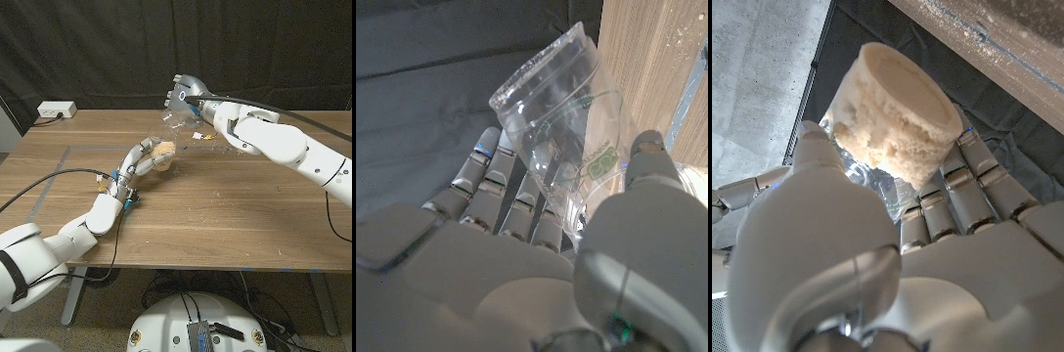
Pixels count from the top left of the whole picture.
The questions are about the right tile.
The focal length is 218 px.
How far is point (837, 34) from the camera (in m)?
0.754
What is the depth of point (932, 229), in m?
0.117
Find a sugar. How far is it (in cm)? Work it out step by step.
Location: (893, 123)
Opposite edges: (842, 81), (946, 154)
Size in pixels = sqrt((946 - 842)^2 + (154 - 81)^2) = 127 px
Real size ≈ 5.8 cm
Depth = focal length * real size / size in pixels = 218 * 5.8 / 127 = 10.0 cm
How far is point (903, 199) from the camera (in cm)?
11.5
